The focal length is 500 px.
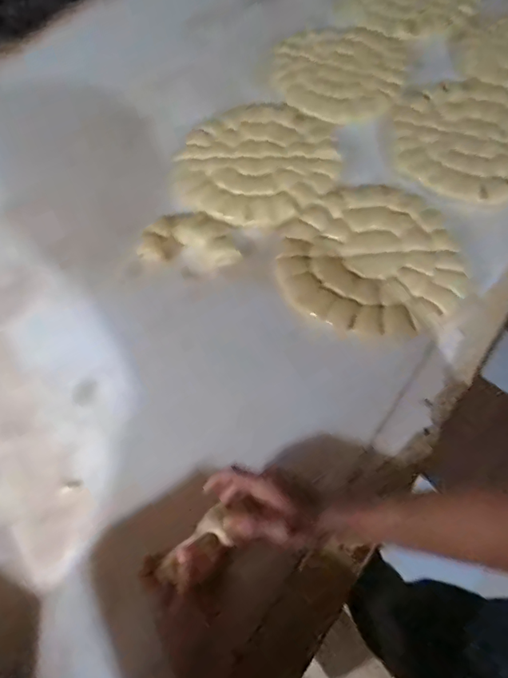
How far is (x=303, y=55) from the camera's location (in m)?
1.04

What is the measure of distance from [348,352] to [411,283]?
0.463ft

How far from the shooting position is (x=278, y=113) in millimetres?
968

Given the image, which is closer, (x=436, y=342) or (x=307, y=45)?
(x=436, y=342)

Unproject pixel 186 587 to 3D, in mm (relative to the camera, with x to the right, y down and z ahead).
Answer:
(-68, 251, 507)

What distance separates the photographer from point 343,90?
1.01 metres

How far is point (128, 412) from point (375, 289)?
397 mm

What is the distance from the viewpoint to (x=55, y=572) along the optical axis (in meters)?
0.58

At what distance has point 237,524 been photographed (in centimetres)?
52.5

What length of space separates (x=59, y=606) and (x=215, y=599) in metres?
0.19

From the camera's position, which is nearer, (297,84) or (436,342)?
(436,342)

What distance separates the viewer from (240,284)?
32.35 inches

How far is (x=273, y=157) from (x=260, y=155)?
32 mm

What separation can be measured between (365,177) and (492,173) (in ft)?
0.77

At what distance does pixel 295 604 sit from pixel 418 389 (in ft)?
1.07

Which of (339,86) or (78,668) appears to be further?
(339,86)

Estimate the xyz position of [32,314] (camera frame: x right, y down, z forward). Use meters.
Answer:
(-0.331, -0.036, 0.747)

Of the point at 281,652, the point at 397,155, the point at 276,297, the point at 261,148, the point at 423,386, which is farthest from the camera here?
the point at 397,155

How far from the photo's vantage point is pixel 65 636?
21.65 inches

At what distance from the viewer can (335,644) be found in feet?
4.47

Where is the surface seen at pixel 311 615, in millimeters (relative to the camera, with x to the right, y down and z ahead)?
(61, 293, 532)

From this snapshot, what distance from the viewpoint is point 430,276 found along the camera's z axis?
0.74 meters

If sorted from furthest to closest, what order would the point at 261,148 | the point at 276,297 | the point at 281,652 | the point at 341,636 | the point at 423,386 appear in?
the point at 341,636 → the point at 261,148 → the point at 276,297 → the point at 423,386 → the point at 281,652
